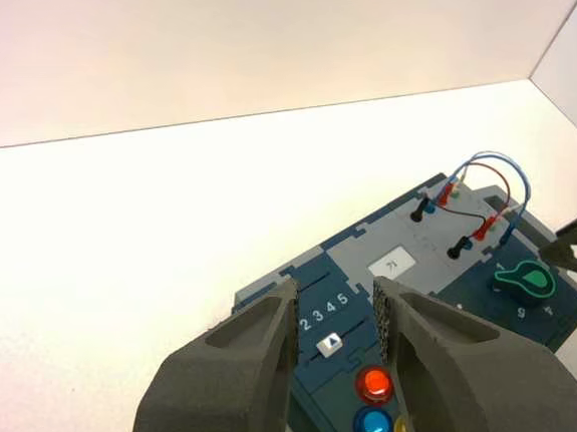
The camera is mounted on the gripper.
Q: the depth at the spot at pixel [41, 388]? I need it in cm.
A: 36.9 cm
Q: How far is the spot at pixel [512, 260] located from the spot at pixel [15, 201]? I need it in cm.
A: 53.8 cm
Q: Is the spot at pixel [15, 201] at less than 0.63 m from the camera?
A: Yes
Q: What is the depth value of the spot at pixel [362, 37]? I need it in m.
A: 0.586 m
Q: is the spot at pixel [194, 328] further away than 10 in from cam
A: Yes
